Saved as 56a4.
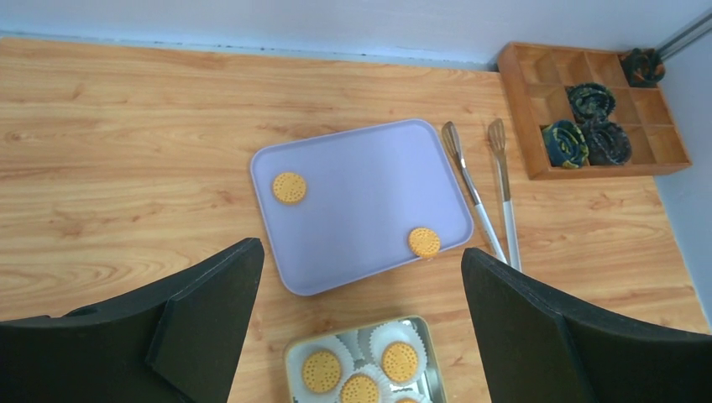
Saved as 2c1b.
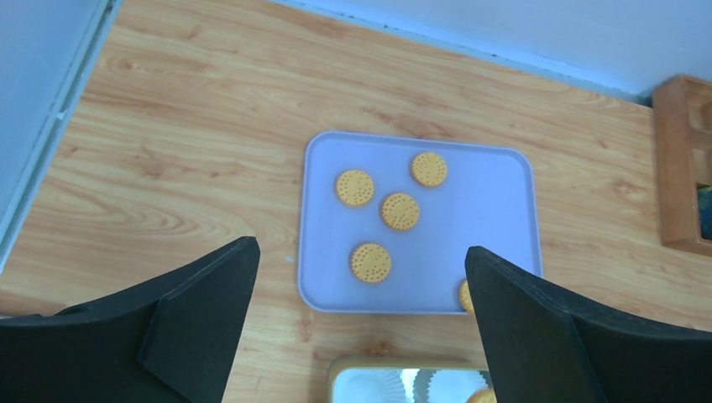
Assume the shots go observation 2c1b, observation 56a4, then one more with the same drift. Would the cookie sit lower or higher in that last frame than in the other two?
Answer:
higher
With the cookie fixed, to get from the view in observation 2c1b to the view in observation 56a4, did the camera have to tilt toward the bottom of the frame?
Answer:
yes
